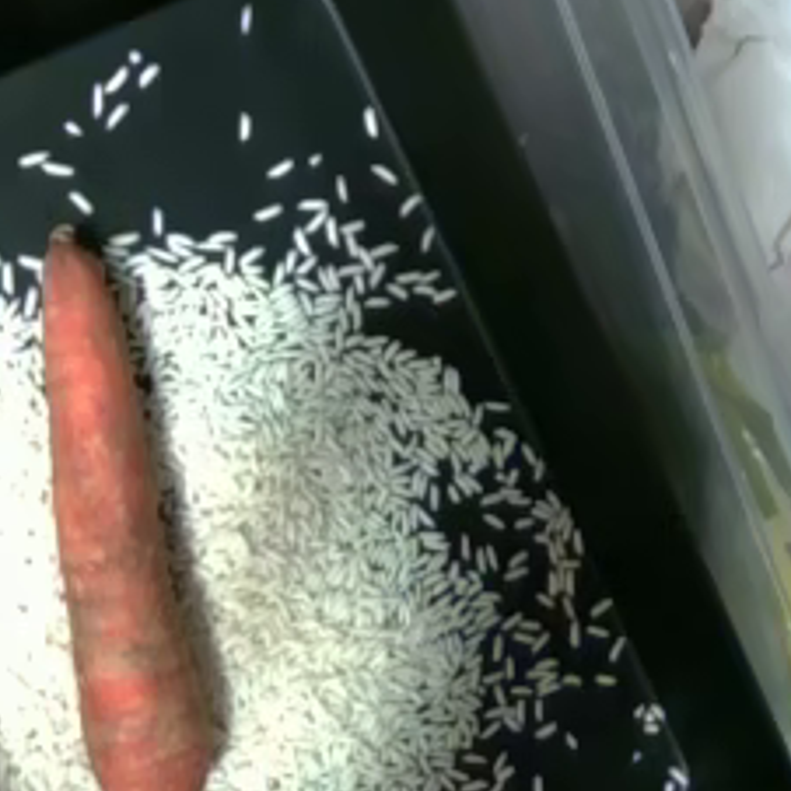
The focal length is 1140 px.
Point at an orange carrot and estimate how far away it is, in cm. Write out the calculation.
Position in the image: (145, 722)
Endpoints: (58, 535), (157, 514)
Size in pixels = √((157 - 58)² + (535 - 514)²) = 101 px
Real size ≈ 2.1 cm
Distance = focal length · real size / size in pixels = 1140 · 2.1 / 101 = 23.7 cm
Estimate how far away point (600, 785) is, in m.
0.309
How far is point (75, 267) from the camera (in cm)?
24.4
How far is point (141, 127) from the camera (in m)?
0.261
